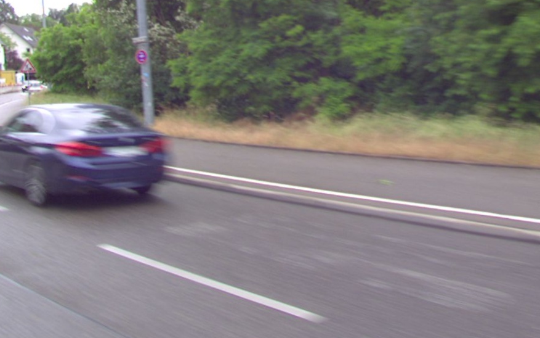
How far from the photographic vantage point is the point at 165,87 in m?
26.8

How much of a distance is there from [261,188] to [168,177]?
244 centimetres

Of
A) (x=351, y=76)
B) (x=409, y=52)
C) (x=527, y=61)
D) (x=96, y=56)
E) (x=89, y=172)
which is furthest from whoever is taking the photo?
(x=96, y=56)

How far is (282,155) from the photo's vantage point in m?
13.0

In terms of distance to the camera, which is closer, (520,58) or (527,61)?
(527,61)

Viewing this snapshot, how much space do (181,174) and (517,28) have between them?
8.86 metres

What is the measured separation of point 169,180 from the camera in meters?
8.01

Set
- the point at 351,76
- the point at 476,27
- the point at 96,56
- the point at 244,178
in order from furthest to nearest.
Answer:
the point at 96,56 > the point at 351,76 > the point at 476,27 > the point at 244,178

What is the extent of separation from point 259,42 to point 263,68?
828mm

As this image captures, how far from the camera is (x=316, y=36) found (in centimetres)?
1870

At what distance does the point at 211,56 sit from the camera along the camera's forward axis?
20.5 m

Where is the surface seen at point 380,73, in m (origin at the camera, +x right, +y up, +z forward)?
(3.45, 2.90, 18.92)

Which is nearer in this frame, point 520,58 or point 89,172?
point 89,172

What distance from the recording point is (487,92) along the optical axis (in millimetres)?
13369

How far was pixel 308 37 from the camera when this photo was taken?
1982cm

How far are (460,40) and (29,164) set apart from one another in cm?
1216

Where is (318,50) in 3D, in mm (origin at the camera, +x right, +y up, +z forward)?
(1614, 3803, 19928)

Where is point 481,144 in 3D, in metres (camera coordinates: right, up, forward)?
(3.67, 0.42, 10.57)

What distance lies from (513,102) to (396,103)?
12.6ft

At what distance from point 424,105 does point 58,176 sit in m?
12.4

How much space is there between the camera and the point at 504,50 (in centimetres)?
1265

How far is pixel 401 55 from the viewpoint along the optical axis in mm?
18224

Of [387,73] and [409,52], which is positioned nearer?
[409,52]
